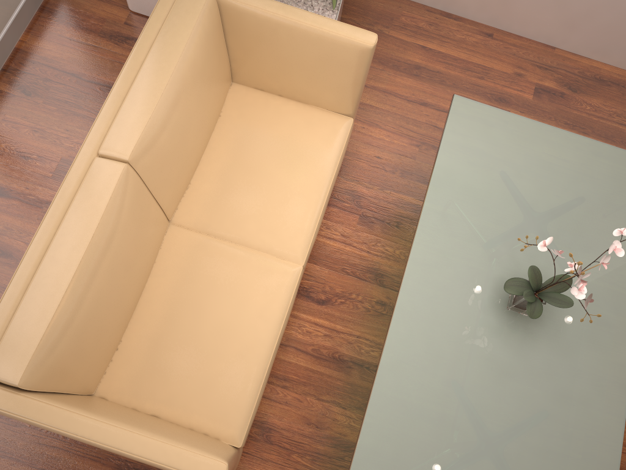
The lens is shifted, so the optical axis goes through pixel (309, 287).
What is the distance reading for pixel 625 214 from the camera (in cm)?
226

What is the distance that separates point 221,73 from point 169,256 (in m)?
0.82

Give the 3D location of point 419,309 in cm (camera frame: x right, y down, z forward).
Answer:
(42, 9, 206)

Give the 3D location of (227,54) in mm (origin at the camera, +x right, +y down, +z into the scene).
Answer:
(-355, -1009, 2341)

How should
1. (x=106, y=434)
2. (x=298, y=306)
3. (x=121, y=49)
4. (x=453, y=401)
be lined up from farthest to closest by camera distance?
1. (x=121, y=49)
2. (x=298, y=306)
3. (x=453, y=401)
4. (x=106, y=434)

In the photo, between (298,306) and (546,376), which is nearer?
(546,376)

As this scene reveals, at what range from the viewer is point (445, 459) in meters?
1.90

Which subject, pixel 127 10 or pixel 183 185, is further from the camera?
pixel 127 10

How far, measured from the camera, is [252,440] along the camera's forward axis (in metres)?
2.40

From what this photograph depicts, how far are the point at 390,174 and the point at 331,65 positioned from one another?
0.77m

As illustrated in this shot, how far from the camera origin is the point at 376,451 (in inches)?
74.2

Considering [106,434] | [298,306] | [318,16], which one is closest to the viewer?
[106,434]

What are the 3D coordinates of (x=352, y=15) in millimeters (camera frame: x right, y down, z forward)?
(254, -1587, 3153)

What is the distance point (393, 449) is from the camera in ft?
6.21

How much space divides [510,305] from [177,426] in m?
1.33

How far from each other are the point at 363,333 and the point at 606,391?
1038 mm

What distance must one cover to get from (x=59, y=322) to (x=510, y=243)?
1684 mm

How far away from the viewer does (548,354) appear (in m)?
2.05

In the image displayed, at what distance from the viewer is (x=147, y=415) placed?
6.50 feet

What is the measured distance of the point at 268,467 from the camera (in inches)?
93.4

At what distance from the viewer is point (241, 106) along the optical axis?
2.44 metres

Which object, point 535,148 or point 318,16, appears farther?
point 535,148

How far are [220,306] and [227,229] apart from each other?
0.34m
